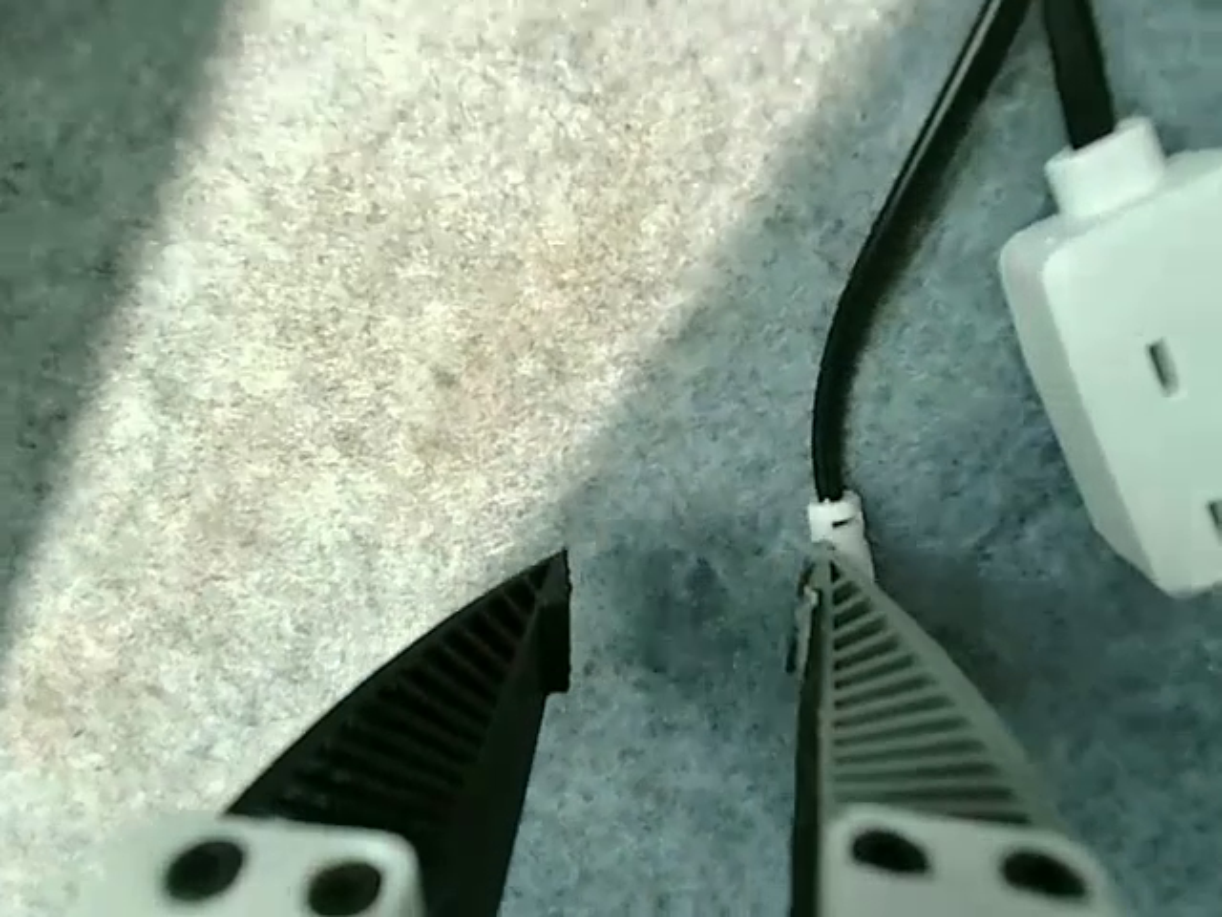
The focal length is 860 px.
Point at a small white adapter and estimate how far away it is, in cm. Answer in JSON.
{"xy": [1114, 281], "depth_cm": 9.6}
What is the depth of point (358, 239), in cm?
12.3
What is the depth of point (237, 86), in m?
0.118
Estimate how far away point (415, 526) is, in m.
0.138
